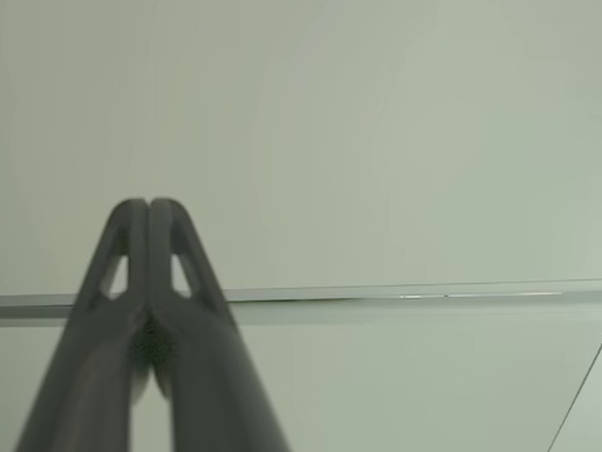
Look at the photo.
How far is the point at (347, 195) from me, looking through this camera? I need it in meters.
0.794m
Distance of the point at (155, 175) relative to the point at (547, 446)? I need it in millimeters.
857mm
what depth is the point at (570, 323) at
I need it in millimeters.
985mm
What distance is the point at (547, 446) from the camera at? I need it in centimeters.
117.6cm
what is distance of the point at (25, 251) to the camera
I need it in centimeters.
76.3cm
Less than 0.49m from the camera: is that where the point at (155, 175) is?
Nope
